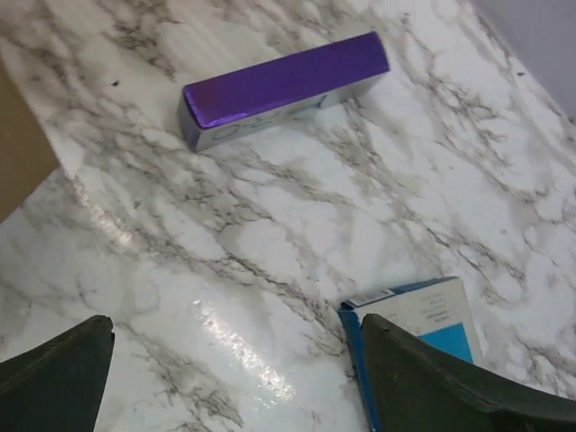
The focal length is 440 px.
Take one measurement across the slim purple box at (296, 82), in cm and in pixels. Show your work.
Real size ≈ 19.2 cm
Edge pixels: (180, 122), (385, 53)
Size in pixels = √((385 - 180)² + (122 - 53)²) = 216 px
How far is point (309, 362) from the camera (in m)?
0.390
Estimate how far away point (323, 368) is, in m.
0.392
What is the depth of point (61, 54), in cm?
36.4
